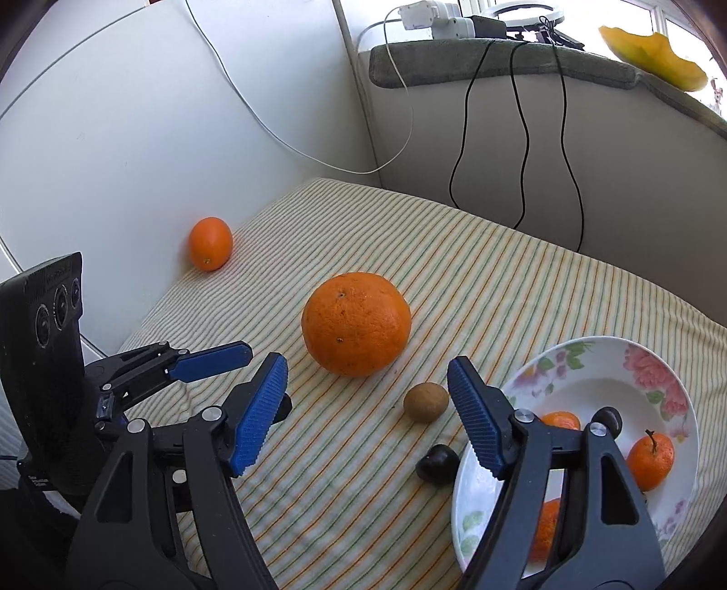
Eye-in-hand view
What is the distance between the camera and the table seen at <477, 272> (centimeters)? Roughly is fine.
23
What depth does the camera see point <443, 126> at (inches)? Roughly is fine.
14
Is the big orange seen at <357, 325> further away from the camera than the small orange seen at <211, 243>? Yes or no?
no
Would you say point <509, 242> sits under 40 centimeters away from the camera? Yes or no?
yes
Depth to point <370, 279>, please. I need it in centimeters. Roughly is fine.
18
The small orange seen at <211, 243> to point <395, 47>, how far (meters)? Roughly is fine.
0.40
